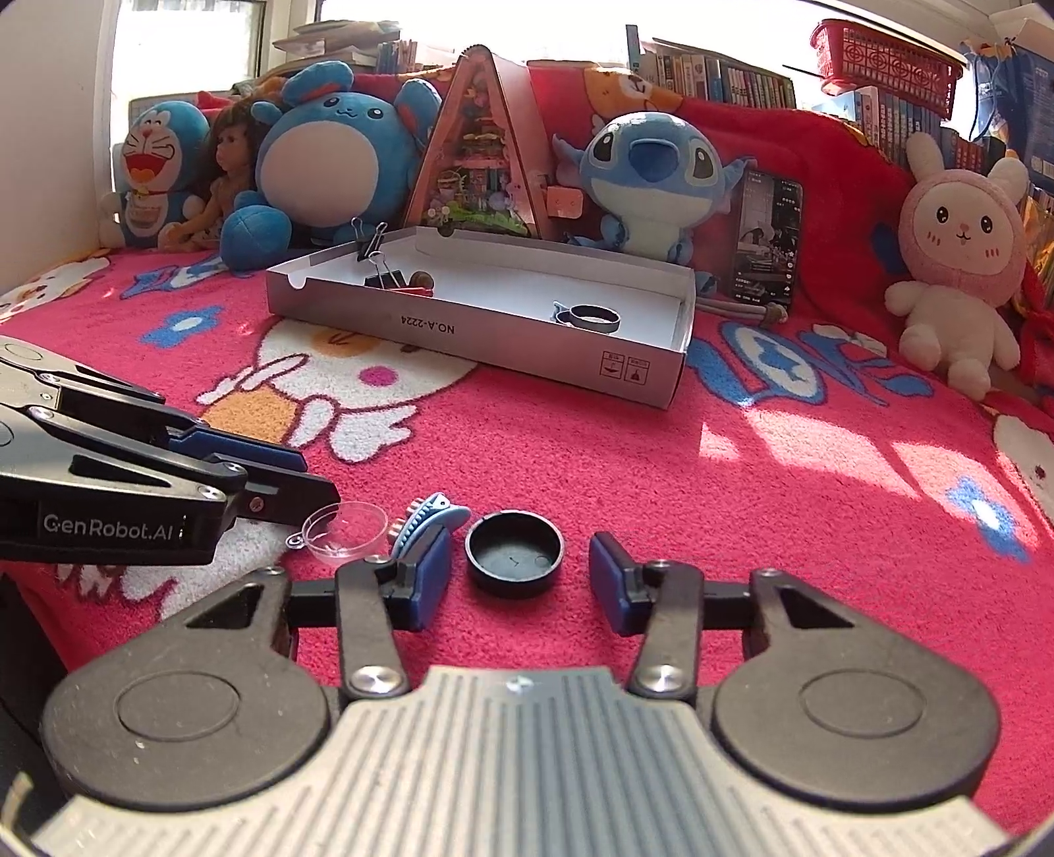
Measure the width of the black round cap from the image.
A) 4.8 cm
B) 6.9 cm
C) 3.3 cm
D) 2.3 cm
C
